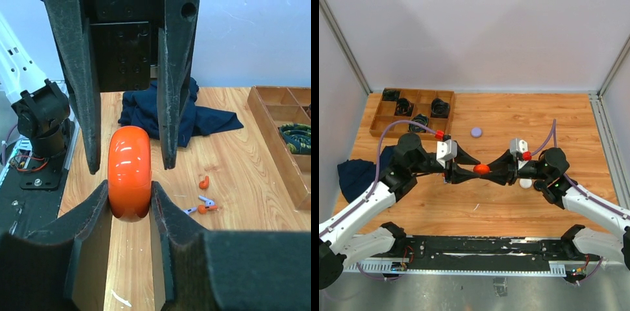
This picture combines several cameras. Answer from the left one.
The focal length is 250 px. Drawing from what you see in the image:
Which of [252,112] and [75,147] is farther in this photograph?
[252,112]

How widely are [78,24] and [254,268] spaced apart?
131mm

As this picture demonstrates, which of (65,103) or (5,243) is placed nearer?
(5,243)

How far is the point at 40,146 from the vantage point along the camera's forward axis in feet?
1.511

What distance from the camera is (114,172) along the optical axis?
0.112 meters

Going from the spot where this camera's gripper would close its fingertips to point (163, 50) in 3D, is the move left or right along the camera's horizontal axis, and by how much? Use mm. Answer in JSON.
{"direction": "right", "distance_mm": 18}

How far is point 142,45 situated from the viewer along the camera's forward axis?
0.524ft

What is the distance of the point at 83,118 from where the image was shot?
0.127 metres

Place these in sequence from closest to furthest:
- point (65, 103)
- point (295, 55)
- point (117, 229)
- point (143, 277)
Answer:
point (143, 277) → point (117, 229) → point (65, 103) → point (295, 55)

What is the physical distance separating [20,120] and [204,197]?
34.4cm

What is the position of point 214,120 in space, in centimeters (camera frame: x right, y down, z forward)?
(13.6, -8.2, 59.1)

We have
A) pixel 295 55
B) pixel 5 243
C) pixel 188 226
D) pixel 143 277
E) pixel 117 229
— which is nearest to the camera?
pixel 5 243

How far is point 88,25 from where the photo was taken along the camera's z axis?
0.130 meters

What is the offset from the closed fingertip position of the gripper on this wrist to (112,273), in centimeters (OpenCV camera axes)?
(-4.7, 14.9, 20.7)

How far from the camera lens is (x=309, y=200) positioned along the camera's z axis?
1.411 ft

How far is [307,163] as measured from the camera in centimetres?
49.1

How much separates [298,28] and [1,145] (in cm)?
79.2

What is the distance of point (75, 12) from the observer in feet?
0.400

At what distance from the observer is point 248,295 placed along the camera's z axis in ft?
0.098

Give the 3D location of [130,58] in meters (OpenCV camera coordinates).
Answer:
(-0.017, -0.064, 0.165)

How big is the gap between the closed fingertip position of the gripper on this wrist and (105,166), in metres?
0.362

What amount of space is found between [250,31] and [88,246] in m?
0.743

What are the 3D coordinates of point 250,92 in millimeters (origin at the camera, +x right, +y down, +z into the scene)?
(249, -165, 669)

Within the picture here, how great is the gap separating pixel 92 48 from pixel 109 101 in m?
0.539

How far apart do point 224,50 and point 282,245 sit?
748 millimetres

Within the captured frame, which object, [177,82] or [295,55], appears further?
[295,55]

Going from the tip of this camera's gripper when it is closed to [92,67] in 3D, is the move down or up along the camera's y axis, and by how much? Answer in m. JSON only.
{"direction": "up", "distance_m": 0.067}
